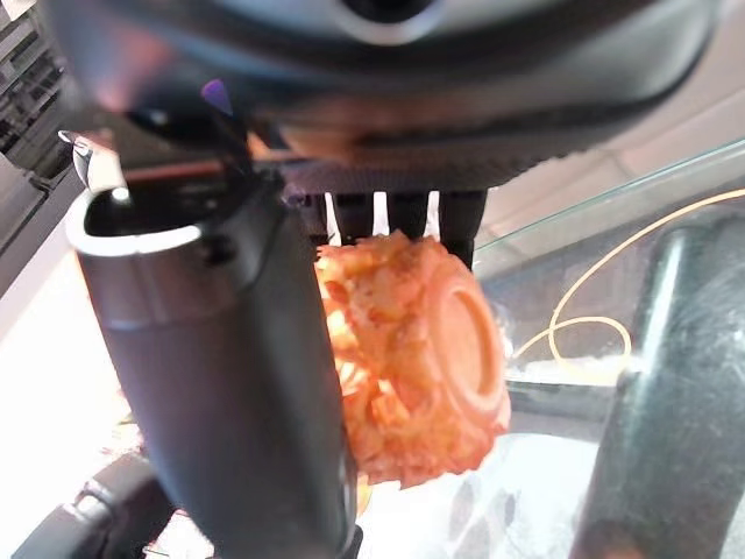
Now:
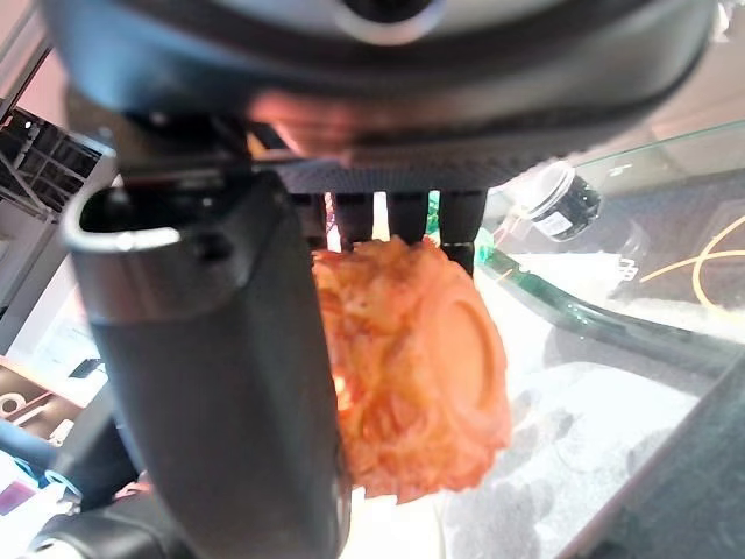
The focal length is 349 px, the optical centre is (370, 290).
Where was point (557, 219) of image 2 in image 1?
hidden
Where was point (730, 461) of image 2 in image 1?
[650, 500]
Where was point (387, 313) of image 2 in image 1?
moved
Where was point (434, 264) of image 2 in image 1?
moved
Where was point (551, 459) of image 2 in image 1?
[508, 552]
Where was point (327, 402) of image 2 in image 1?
on the gripper
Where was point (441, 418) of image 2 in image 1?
moved
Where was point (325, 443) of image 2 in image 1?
on the gripper
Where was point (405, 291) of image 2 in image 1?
moved
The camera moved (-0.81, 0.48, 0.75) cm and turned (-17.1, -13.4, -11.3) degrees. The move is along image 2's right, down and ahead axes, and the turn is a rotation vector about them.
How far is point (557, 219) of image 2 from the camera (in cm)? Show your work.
Match in image 1: hidden, so can't triangulate
Depth ≈ 37.4 cm
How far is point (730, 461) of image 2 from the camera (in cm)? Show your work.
Match in image 1: (650, 500)
Lens distortion: too large to triangulate
Depth ≈ 18.5 cm
